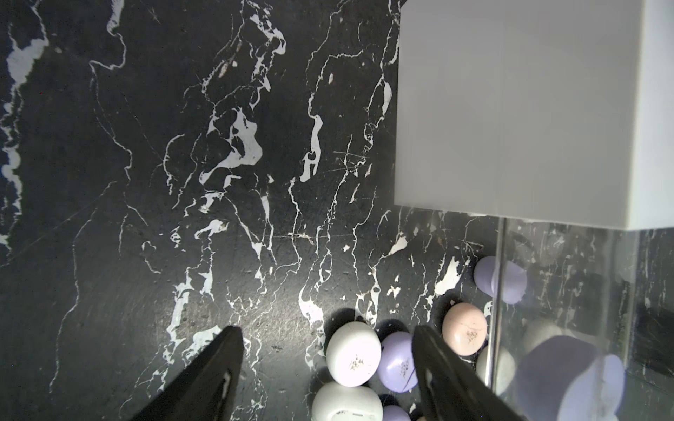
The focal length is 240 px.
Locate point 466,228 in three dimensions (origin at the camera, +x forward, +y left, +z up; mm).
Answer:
(257, -149, -22)

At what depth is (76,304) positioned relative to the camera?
15.2cm

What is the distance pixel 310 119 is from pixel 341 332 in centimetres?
17.1

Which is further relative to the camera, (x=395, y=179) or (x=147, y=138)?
(x=395, y=179)

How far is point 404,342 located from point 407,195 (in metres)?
0.128

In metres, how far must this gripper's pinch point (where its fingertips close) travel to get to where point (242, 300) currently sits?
0.115

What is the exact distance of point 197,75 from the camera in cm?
16.6

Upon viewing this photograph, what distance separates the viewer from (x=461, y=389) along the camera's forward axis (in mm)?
69

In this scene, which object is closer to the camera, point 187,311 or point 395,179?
point 187,311

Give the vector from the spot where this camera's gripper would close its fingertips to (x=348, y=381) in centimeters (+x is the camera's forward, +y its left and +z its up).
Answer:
(10.3, -1.6, -8.8)

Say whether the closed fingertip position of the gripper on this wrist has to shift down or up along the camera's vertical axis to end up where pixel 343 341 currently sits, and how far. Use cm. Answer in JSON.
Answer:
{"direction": "down", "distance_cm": 5.5}

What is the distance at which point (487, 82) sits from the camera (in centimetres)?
13.6

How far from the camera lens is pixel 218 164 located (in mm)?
174

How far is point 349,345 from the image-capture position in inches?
7.71

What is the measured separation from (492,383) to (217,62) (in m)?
0.262

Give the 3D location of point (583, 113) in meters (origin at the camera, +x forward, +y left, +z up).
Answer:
(0.097, -0.105, 0.036)

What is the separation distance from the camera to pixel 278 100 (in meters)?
0.185

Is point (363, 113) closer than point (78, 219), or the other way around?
point (78, 219)

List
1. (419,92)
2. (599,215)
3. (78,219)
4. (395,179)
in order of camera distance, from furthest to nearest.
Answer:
(395,179)
(419,92)
(78,219)
(599,215)

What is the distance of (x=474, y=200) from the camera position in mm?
145

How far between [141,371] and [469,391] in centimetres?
20.8

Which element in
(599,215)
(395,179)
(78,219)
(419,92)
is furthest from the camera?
(395,179)

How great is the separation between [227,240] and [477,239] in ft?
0.847

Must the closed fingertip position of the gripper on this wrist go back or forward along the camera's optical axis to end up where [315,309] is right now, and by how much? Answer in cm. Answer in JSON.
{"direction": "forward", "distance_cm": 11.0}

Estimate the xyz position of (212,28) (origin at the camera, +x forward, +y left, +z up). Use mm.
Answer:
(167, 83, 119)

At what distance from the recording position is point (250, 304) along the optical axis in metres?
0.187

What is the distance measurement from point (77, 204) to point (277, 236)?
0.127 m
